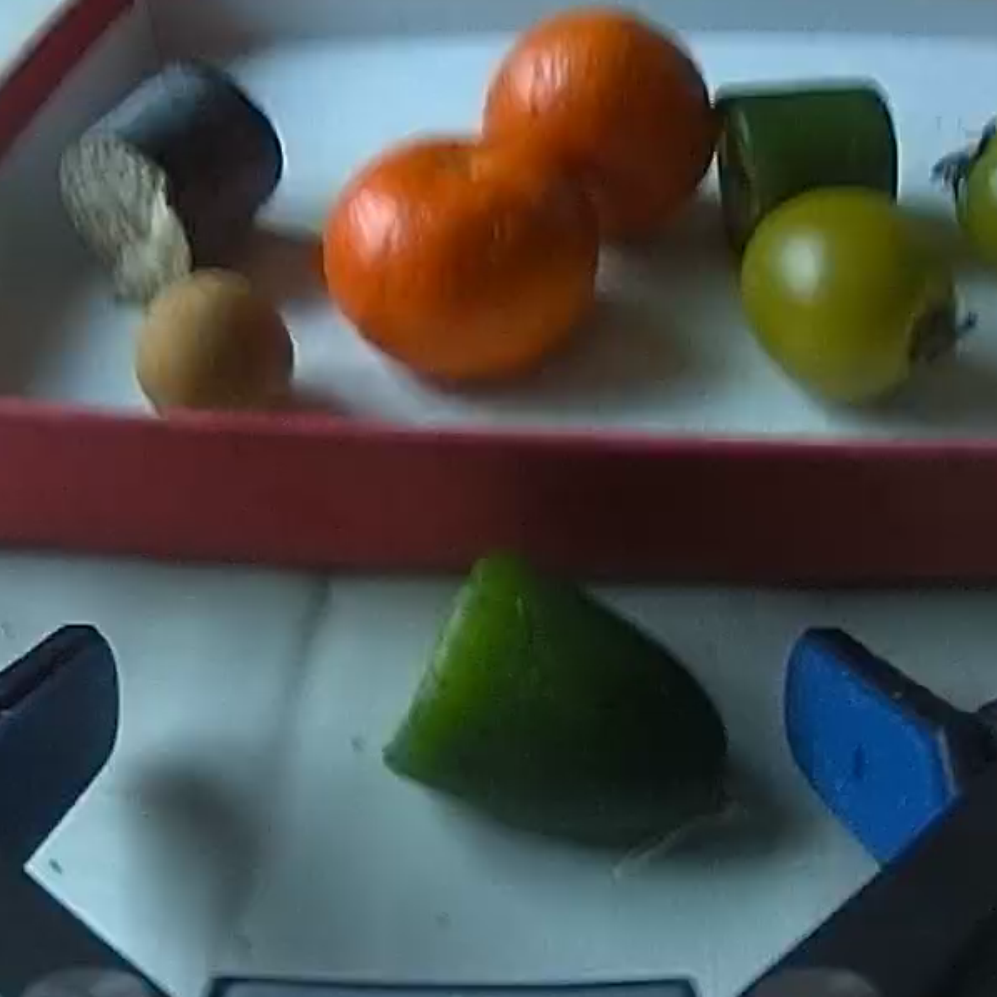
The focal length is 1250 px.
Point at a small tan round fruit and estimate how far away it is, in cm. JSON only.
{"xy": [215, 349], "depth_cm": 19.3}
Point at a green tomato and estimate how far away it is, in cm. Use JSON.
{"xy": [844, 282], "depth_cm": 18.7}
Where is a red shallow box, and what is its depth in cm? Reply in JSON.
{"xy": [984, 484], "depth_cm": 15.0}
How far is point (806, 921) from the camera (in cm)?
13.4
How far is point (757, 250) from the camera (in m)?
0.200
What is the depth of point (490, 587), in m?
0.146
